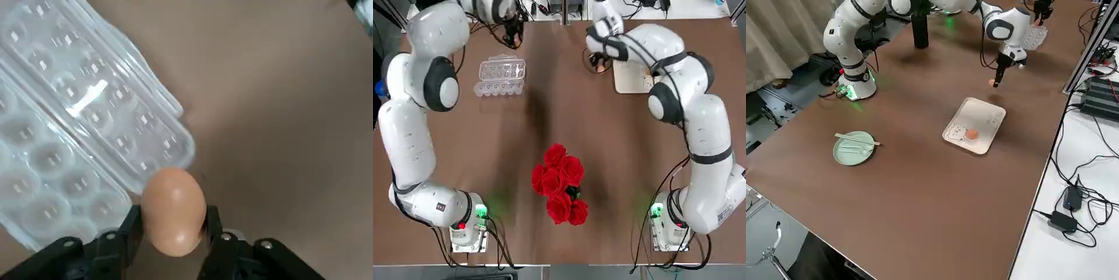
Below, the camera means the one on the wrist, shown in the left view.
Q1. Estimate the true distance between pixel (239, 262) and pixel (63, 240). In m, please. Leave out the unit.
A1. 0.078

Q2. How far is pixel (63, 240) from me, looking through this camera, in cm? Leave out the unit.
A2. 10.2

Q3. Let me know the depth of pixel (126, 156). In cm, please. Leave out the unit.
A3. 30.7

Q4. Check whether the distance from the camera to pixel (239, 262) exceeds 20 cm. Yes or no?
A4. no

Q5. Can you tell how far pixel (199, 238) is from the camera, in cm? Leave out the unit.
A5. 14.4

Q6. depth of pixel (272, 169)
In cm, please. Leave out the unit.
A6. 32.7

